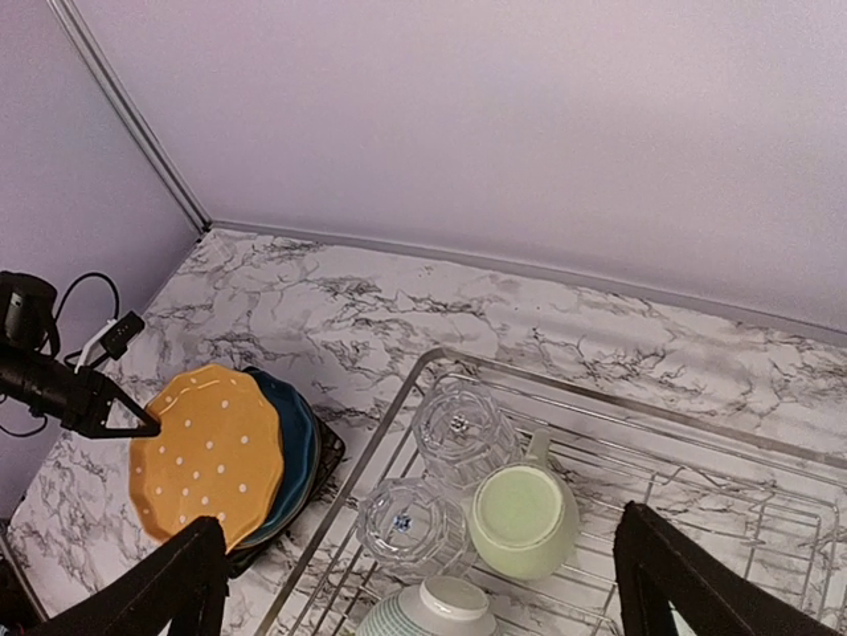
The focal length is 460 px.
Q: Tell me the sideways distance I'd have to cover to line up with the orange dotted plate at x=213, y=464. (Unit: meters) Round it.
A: 0.19 m left
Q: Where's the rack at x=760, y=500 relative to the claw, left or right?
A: right
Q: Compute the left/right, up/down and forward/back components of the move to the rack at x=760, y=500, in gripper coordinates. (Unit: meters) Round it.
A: 0.31 m right, 0.20 m down, 0.14 m forward
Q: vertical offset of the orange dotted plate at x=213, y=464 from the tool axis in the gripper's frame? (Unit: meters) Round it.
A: 0.22 m down
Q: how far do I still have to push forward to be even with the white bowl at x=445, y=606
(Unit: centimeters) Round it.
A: roughly 8 cm
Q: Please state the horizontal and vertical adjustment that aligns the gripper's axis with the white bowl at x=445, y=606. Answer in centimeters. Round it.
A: 2 cm right, 19 cm down
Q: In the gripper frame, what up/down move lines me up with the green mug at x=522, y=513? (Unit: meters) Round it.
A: 0.13 m down
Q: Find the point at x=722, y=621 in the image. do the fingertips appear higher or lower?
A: higher
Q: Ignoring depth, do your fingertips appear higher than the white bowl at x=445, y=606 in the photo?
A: yep
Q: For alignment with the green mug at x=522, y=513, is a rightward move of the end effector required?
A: yep
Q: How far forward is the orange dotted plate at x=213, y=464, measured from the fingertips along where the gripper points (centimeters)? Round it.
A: roughly 23 cm
